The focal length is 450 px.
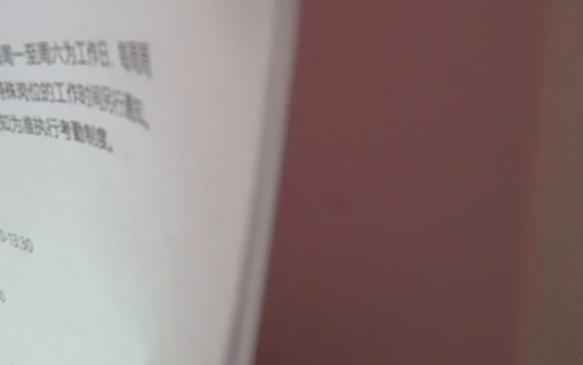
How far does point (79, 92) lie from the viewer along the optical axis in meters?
0.07

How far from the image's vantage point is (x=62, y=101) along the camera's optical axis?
0.08 metres

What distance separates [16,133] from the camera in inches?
3.31

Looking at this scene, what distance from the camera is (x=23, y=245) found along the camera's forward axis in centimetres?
9.6

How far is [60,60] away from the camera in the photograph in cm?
7.3

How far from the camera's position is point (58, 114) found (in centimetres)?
7.8

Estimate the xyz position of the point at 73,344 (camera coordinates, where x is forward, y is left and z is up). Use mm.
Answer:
(100, 53, -38)

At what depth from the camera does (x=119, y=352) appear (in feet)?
0.31

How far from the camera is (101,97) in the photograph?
0.07m

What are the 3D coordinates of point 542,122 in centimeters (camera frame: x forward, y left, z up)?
(5.3, -2.3, 0.6)

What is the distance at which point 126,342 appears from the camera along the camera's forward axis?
94 mm

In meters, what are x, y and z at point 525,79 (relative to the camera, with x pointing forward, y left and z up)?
(0.053, -0.021, 0.010)
